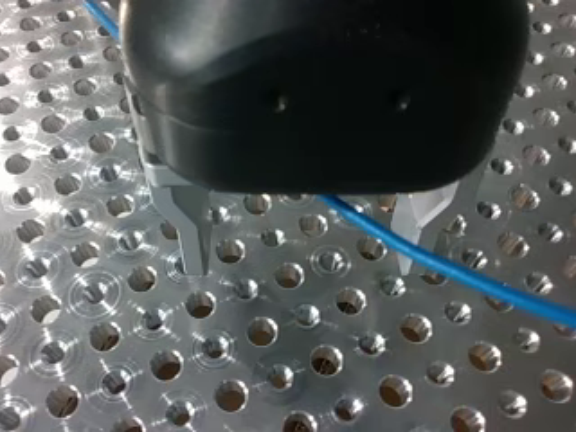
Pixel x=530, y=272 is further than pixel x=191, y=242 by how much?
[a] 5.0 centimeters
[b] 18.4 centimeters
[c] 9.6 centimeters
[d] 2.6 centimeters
d
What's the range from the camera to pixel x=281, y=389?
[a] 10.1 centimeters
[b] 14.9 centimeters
b
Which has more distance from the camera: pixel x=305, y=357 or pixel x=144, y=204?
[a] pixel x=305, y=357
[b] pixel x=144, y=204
b
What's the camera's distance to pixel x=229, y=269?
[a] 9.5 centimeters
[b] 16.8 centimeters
b
